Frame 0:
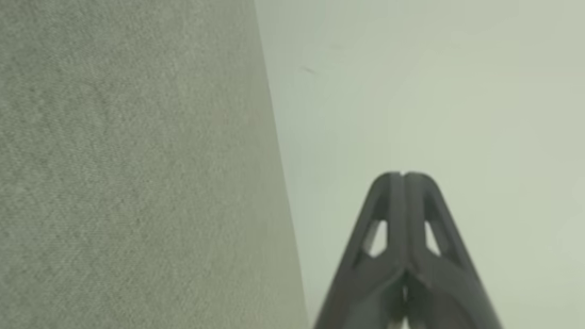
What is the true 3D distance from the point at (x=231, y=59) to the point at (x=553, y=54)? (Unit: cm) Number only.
33.7

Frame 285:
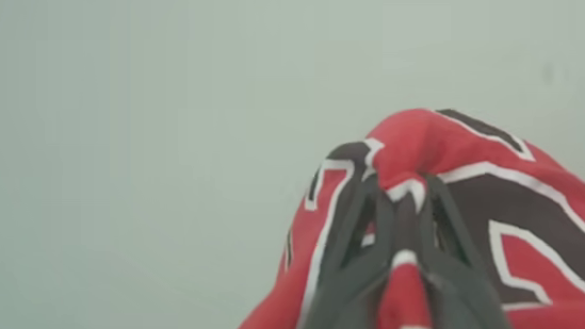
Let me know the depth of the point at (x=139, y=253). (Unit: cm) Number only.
53.3

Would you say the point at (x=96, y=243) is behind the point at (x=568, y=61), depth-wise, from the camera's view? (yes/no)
yes

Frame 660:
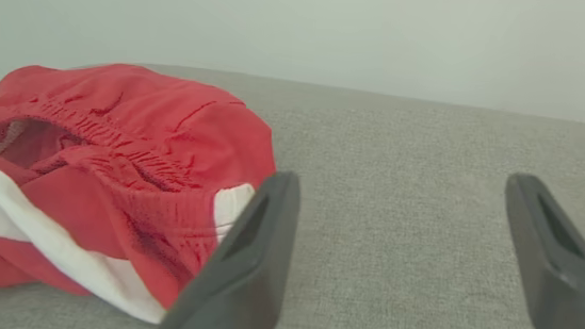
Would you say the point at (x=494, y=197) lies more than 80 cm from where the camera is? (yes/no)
no

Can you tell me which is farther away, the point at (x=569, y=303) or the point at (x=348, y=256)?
point at (x=348, y=256)

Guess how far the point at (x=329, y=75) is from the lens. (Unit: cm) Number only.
65.1

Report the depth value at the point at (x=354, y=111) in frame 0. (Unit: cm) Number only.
58.3

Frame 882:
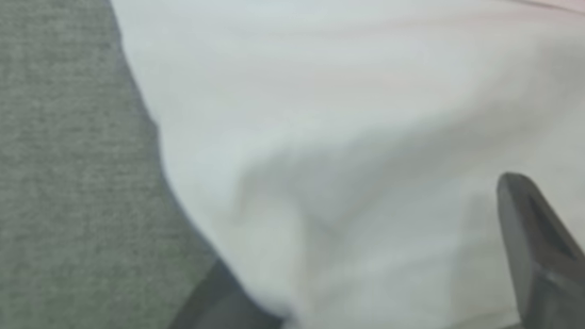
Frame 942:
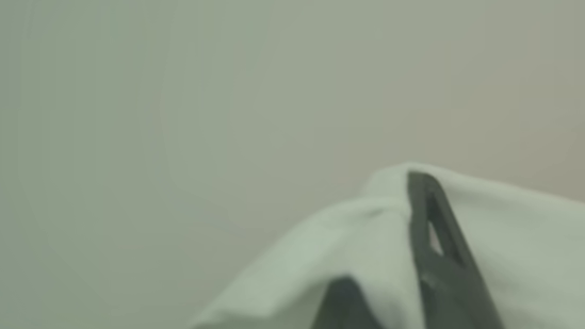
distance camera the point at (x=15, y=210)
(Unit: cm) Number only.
24.8

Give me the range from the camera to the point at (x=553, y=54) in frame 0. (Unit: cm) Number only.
49.3

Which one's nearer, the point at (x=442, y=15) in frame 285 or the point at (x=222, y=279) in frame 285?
point at (x=442, y=15) in frame 285

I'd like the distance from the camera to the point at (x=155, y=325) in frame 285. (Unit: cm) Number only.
55.9

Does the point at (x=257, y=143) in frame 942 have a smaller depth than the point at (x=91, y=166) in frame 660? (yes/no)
no

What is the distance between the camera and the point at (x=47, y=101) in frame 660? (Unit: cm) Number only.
30.1

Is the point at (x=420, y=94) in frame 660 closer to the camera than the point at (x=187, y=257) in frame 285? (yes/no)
no

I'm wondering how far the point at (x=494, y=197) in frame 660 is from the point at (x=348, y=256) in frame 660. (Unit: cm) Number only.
10.9

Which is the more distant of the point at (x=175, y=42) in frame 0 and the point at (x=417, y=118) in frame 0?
point at (x=417, y=118) in frame 0

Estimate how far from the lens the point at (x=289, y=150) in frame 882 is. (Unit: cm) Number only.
8.8

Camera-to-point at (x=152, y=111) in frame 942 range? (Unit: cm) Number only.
28.0

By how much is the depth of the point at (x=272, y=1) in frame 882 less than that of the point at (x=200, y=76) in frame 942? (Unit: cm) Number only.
16.5

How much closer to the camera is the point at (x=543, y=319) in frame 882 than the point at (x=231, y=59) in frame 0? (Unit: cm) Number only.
28.6

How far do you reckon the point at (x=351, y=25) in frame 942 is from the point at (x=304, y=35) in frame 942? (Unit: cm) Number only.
2.6

